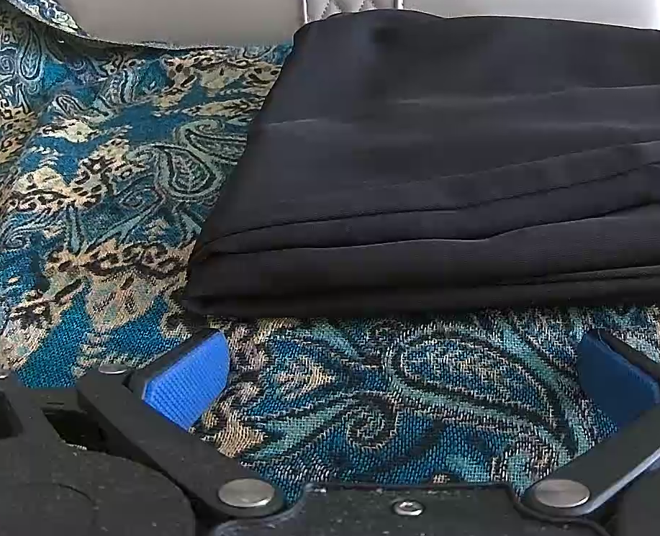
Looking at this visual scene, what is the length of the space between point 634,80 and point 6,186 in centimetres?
34.9

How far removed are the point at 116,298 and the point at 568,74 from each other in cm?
24.7

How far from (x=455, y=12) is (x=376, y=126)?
0.264m

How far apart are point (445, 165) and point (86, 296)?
5.67 inches

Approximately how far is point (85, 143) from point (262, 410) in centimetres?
22.8

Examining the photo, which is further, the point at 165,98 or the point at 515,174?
the point at 165,98

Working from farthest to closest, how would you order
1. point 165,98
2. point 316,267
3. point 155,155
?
point 165,98 > point 155,155 > point 316,267

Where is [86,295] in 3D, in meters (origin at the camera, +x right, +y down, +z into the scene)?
(-0.091, 0.012, 0.186)

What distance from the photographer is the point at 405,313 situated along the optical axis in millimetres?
166

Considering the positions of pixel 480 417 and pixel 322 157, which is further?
pixel 322 157

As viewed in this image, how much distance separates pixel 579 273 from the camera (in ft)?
0.495

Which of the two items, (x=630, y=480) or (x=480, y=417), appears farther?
(x=480, y=417)

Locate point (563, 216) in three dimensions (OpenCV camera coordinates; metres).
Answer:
(0.073, -0.015, 0.158)

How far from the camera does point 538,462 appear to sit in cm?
12.6

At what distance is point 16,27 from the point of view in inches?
16.09

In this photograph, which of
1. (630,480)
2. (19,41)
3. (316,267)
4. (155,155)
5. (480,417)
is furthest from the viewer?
(19,41)

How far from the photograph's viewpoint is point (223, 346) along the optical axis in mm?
150

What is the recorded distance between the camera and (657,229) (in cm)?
14.8

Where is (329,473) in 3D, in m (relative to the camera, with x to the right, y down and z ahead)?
(-0.001, 0.053, 0.132)

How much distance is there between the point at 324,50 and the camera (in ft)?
0.936

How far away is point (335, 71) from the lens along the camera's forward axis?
27.6cm

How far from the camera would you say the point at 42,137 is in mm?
287

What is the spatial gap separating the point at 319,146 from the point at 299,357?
0.093m
